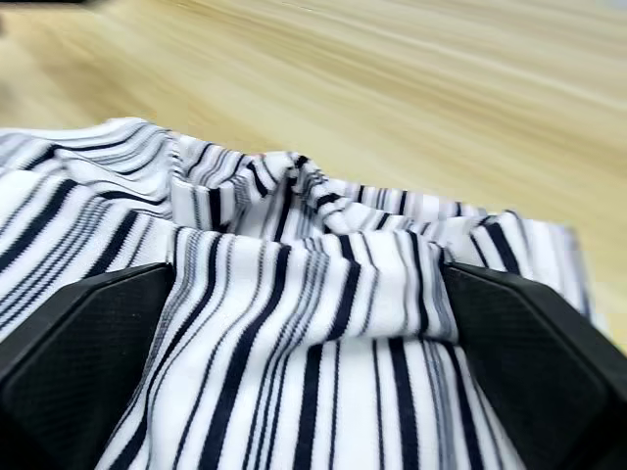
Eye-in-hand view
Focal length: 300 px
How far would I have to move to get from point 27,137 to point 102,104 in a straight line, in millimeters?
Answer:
90 millimeters
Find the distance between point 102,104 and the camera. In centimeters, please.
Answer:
21.3 centimeters
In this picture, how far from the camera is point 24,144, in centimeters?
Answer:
13.3 centimeters
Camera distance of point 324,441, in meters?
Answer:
0.069 meters
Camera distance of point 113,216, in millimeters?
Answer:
106 millimeters
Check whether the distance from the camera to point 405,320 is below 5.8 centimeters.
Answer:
nope
